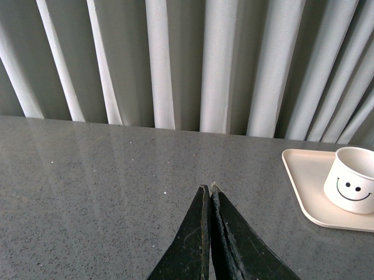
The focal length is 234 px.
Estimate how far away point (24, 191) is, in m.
0.442
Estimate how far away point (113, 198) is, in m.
0.427
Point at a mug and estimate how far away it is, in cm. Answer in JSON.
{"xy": [350, 180], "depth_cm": 37.6}
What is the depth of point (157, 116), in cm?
64.5
